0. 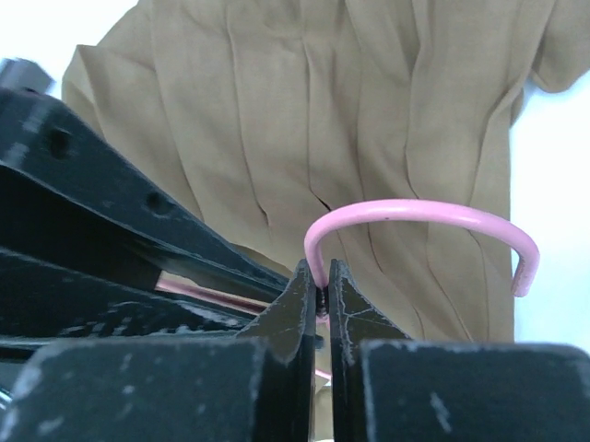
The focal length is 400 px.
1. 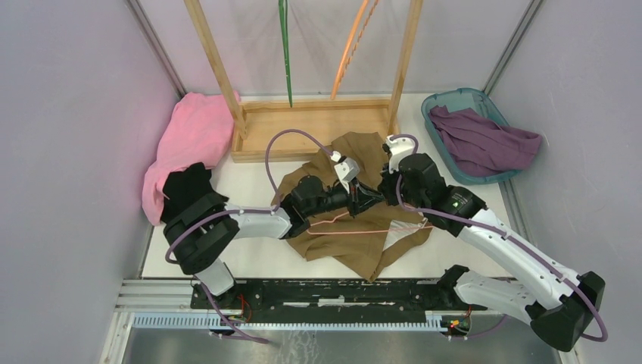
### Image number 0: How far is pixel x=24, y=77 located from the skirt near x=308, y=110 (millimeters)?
230 millimetres

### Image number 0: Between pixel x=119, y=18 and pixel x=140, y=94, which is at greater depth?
pixel x=119, y=18

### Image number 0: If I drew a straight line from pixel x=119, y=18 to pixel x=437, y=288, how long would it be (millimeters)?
385 millimetres

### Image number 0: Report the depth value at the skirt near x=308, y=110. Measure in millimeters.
324 millimetres

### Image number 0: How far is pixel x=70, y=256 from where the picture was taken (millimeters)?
121 millimetres

